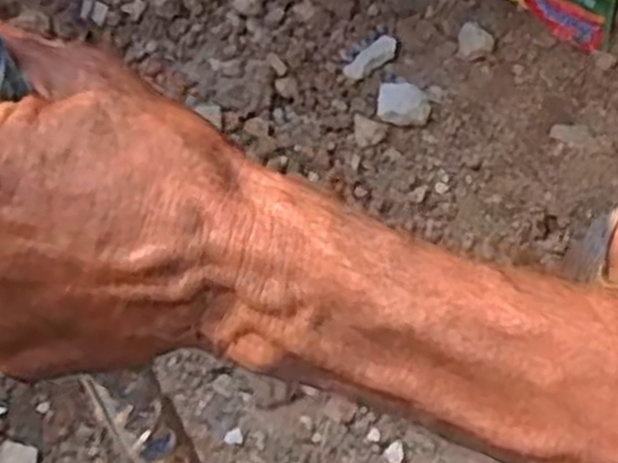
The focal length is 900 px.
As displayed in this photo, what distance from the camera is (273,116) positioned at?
2.233 ft

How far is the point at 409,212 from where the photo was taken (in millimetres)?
657

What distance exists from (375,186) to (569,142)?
0.482 ft

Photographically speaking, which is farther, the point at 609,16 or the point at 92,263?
the point at 609,16

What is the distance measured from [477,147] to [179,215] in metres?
0.44

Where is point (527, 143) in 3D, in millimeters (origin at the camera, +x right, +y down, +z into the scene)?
(161, -64, 653)

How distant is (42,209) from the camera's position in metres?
0.25

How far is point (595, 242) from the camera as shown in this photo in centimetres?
57.1

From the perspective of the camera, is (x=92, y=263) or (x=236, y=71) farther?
(x=236, y=71)

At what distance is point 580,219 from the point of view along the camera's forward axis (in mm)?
627

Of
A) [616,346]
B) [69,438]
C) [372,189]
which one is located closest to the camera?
[616,346]

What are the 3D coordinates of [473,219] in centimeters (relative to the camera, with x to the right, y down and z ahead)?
(12.1, -0.9, 65.2)

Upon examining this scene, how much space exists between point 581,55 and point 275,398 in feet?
1.11

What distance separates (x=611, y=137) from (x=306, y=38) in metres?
0.25

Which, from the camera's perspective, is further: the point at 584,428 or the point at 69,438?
the point at 69,438

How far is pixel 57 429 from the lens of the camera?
597 millimetres

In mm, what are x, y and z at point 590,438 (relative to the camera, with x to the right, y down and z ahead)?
(78, 58, 250)

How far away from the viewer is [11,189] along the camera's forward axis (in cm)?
25.1

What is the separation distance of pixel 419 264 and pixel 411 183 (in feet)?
1.35

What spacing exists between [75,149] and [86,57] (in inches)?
1.49

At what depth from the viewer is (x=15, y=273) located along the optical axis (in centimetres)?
26.0

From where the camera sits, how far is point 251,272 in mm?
263

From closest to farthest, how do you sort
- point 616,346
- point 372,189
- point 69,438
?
point 616,346 → point 69,438 → point 372,189
